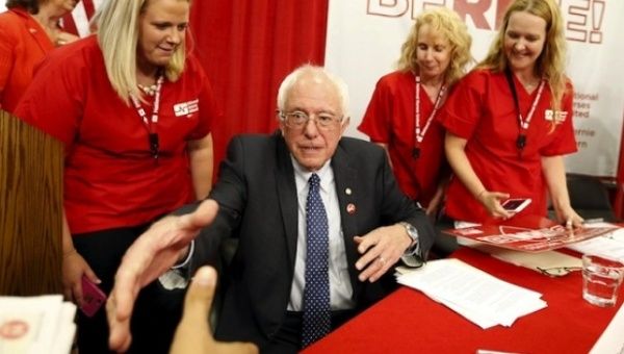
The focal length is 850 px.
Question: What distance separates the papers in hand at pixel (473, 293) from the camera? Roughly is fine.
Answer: ~1.8m

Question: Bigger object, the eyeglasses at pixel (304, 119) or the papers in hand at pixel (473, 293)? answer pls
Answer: The papers in hand

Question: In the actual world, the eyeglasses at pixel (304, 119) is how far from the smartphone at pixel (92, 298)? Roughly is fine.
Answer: ~0.6m

